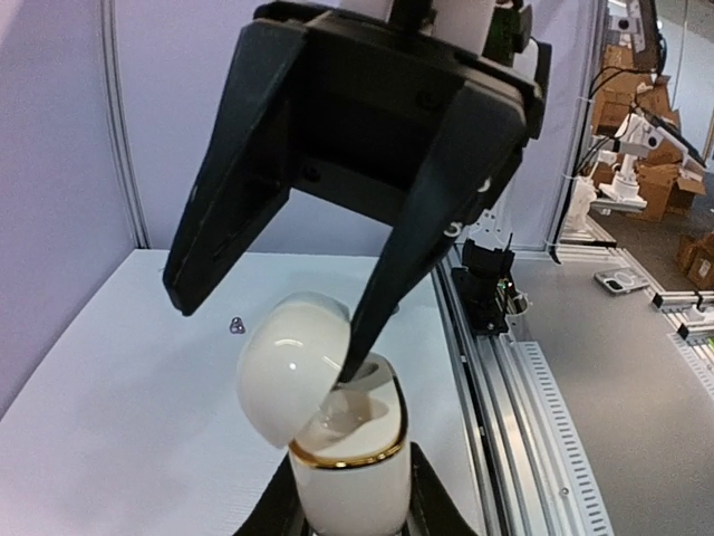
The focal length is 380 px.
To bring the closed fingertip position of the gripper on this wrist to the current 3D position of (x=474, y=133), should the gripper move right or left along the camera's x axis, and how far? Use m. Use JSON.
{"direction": "right", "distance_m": 0.029}

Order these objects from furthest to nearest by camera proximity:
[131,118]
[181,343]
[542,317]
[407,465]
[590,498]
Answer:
[131,118] → [542,317] → [181,343] → [590,498] → [407,465]

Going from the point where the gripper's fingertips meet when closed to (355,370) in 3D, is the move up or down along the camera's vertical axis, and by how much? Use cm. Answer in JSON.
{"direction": "up", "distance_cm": 3.0}

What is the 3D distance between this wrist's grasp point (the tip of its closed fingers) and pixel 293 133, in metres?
0.101

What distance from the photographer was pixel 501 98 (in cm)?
9.0

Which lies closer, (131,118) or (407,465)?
(407,465)

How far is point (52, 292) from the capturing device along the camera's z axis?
21.76 inches

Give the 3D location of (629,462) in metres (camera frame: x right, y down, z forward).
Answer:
(0.381, 0.276, 0.378)

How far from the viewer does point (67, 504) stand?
310 millimetres

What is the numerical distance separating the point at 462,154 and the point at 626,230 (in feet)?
11.974

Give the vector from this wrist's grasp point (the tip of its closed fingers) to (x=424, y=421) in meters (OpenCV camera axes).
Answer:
(0.094, 0.158, 0.377)

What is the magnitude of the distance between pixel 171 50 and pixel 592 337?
100.9cm

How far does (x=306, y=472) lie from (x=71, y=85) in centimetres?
82.2

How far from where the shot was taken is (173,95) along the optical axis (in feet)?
2.289

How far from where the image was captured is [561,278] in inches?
30.24

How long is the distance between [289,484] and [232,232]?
0.063 metres

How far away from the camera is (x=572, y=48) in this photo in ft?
2.030

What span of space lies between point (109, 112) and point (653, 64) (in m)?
1.111

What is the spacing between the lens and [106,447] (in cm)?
39.3

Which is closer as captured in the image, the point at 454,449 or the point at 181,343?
the point at 454,449

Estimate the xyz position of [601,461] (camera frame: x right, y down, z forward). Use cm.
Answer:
(33.5, 26.8, 38.9)

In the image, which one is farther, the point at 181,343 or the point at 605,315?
the point at 605,315

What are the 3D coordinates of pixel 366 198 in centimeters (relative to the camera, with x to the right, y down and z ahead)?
(0.5, -2.4, 13.9)

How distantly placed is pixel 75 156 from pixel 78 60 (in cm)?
19.9

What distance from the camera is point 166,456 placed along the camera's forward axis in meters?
0.401

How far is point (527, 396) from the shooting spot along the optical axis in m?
0.495

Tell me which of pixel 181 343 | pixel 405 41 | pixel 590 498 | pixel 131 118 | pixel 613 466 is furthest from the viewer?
pixel 131 118
